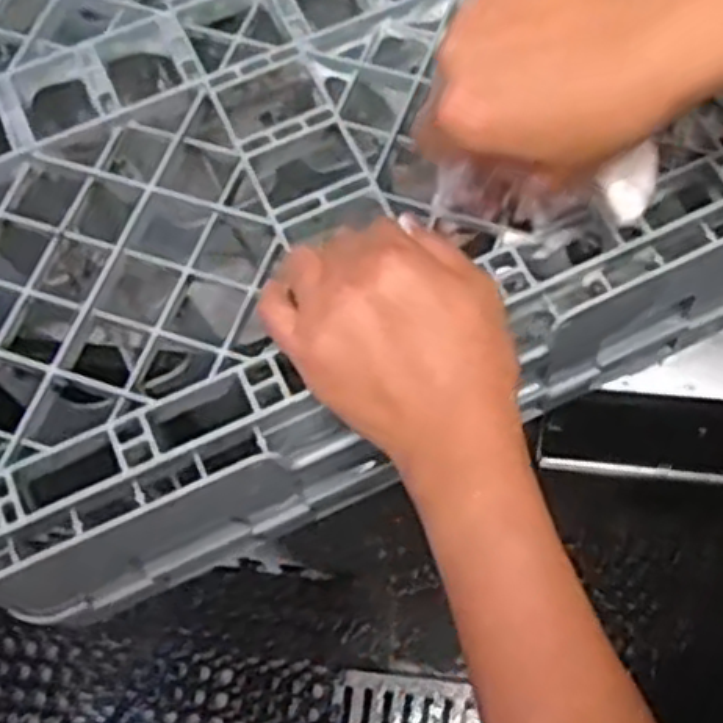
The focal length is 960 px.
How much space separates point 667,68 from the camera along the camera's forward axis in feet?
1.158

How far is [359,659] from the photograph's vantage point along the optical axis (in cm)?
140.1

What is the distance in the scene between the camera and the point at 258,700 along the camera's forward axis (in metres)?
1.401

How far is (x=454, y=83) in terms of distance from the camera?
1.293 feet

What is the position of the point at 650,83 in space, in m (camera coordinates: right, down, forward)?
(0.110, -0.105, 0.358)

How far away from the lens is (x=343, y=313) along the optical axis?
443 millimetres

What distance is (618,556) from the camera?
1367 mm

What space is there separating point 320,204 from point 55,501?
0.197 m

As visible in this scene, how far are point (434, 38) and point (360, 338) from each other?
22.1cm

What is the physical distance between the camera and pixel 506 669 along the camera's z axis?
14.68 inches

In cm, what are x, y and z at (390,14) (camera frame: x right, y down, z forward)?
(2.0, -19.9, 56.5)

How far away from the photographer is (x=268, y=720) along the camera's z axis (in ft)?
4.548

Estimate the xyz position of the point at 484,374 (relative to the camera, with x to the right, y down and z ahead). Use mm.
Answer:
(58, 6, 434)

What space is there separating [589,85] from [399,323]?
0.435 ft

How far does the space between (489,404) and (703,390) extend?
0.763 ft

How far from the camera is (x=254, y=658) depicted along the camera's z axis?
4.669 ft

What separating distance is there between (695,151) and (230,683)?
114.2cm
